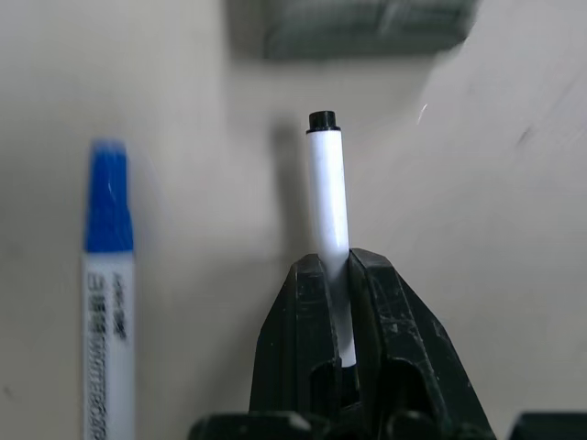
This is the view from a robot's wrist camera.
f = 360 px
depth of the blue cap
About 0.105 meters.
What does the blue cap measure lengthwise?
About 0.033 meters.
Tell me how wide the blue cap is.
About 0.011 meters.
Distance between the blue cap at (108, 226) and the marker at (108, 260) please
About 0.010 meters.
